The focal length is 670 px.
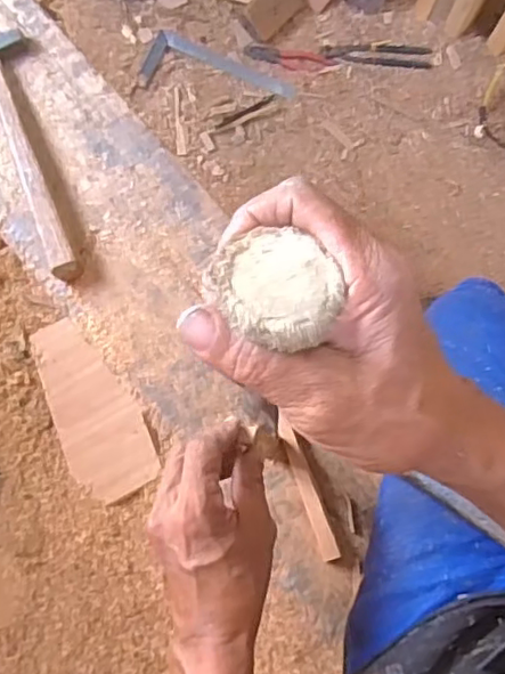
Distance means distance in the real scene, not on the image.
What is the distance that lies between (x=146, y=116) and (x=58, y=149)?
643 mm

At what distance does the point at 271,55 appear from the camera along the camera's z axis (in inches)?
52.14

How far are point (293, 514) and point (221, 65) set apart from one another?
1005 millimetres

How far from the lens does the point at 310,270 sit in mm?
253

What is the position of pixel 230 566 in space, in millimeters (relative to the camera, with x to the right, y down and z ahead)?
(-12, 140, 431)

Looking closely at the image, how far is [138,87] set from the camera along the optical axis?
1307 millimetres

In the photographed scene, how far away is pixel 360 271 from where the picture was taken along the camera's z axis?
25.2 cm

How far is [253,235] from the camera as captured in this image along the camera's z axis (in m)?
0.258

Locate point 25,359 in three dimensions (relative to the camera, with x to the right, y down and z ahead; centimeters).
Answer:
(-36.6, 3.4, 112.5)

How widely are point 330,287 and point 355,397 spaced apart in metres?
0.042

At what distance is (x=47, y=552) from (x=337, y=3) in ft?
3.723

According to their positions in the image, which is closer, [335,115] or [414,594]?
[414,594]

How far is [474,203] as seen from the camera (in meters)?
1.226

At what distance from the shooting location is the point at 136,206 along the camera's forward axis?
67.5cm

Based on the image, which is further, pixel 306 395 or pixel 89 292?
pixel 89 292

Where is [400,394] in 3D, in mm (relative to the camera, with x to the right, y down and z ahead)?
(56, 21, 256)

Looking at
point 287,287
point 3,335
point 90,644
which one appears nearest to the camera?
point 287,287

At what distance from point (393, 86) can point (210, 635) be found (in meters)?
1.148

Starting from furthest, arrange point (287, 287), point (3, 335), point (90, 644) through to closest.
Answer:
point (3, 335)
point (90, 644)
point (287, 287)

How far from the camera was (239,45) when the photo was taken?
132.8cm

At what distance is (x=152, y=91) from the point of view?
4.289ft

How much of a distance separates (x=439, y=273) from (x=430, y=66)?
42.8 cm

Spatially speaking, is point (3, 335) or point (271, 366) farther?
point (3, 335)
